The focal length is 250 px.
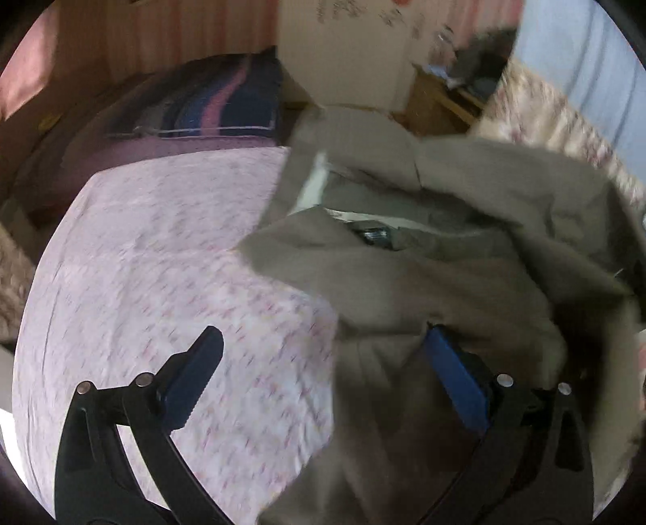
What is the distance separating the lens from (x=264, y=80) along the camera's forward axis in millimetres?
1186

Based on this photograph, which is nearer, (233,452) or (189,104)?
(233,452)

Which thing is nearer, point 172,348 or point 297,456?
point 297,456

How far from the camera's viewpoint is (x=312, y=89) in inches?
76.86

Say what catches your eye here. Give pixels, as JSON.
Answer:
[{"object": "dark label", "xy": [374, 234]}, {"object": "large beige garment", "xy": [444, 283]}]

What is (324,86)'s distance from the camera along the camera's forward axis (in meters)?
1.94

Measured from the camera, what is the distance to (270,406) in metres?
0.14

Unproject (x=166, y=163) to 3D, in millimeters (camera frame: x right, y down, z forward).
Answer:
(-224, -137, 288)

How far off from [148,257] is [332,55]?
2.35m

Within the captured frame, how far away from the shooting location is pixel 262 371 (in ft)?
0.52

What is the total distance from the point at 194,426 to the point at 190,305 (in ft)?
0.31

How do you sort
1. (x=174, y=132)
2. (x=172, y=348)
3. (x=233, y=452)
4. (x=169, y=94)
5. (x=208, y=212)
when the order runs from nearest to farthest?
(x=233, y=452) < (x=172, y=348) < (x=208, y=212) < (x=174, y=132) < (x=169, y=94)

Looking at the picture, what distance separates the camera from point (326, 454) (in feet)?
0.40

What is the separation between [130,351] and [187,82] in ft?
5.89

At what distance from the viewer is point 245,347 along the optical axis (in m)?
0.17

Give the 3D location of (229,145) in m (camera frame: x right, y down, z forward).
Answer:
(-0.404, -0.488, 0.947)

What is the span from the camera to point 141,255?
198 millimetres

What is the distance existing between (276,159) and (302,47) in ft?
7.07
